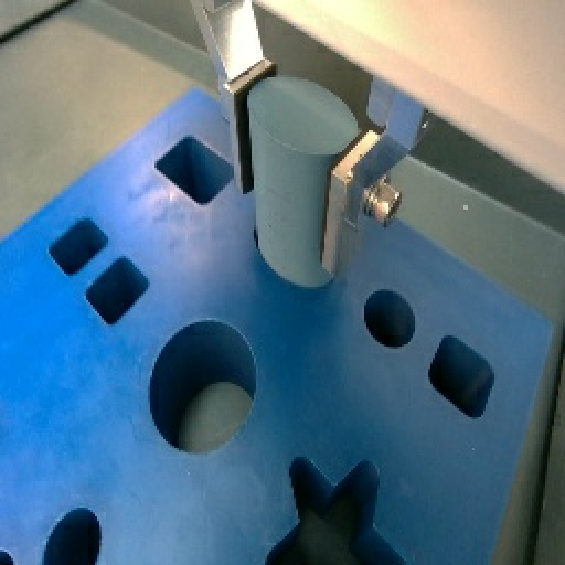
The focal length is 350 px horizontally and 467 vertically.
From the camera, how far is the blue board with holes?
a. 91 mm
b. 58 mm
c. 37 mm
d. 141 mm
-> d. 141 mm
